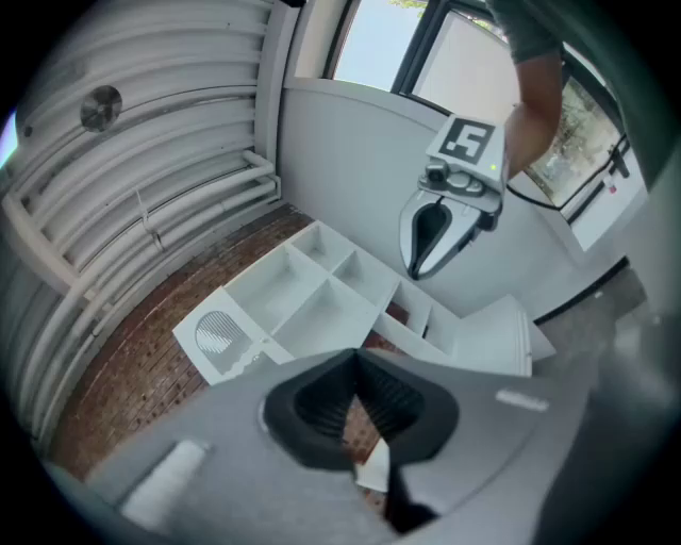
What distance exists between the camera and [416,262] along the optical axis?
171 mm

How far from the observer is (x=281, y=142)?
1.189 meters

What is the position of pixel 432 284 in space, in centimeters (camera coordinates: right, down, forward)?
(69.6, 10.5, 115.9)

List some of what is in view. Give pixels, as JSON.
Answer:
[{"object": "door", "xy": [217, 335]}]

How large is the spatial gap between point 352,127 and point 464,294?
1.419 m

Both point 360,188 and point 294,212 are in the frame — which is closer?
point 360,188

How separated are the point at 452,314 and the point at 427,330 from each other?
21.6 cm

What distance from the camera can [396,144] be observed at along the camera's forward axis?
780mm

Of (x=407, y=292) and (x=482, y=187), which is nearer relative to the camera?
(x=482, y=187)

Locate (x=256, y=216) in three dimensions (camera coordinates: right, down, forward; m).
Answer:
(-0.815, -0.517, 1.367)

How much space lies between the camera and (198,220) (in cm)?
86.2

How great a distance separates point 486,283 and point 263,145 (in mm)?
2093

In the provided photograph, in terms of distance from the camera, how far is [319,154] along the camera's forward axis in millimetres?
1084

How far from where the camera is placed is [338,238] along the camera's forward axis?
1.061m

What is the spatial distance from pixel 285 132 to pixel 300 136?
200 mm

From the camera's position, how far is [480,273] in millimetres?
888

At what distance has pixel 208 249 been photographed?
1.045 meters

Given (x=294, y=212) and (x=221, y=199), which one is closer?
(x=221, y=199)
